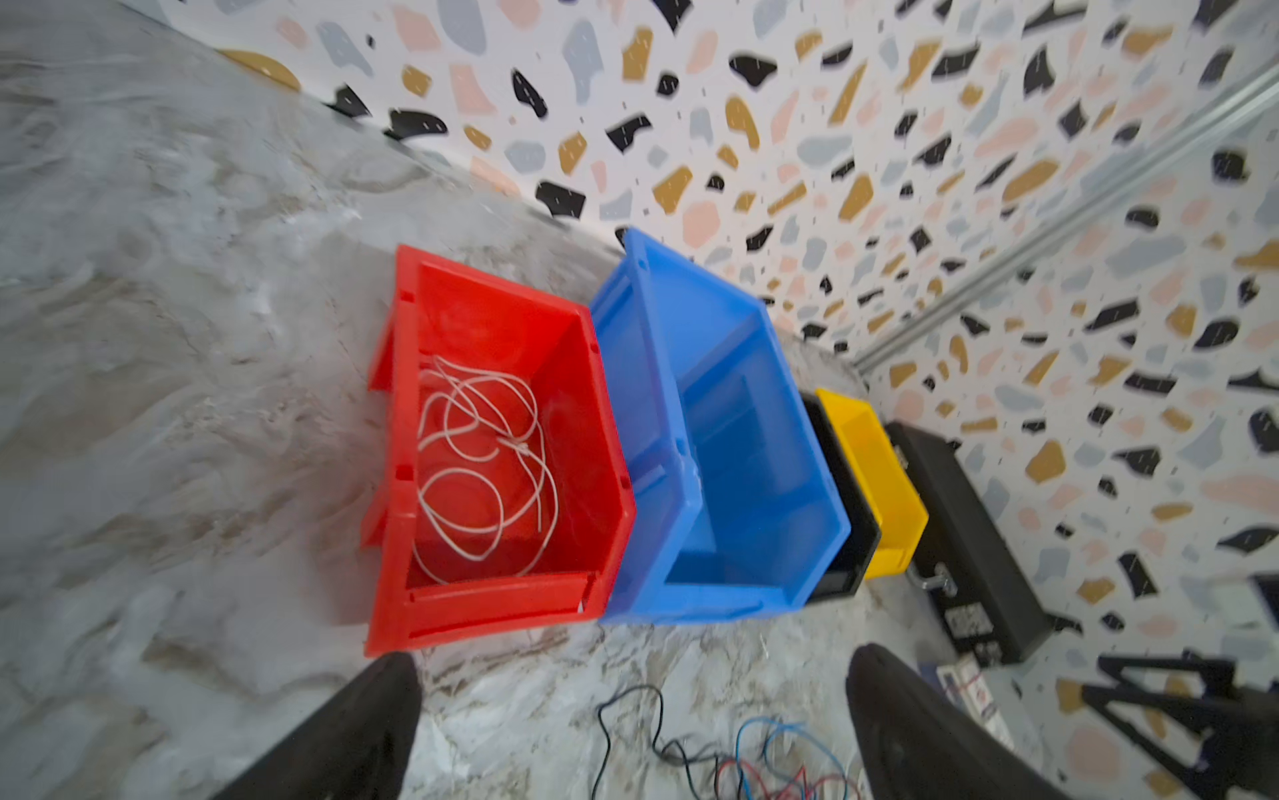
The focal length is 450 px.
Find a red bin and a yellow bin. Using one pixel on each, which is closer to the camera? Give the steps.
Red bin: pixel (468, 318), depth ≈ 27.6 cm
Yellow bin: pixel (890, 493), depth ≈ 50.2 cm
Depths: 27.6 < 50.2
Closer to the camera: red bin
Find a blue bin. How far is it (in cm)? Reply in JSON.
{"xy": [739, 535], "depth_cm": 36.5}
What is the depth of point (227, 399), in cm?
22.4
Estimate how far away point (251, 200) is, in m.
0.282
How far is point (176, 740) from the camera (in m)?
0.164
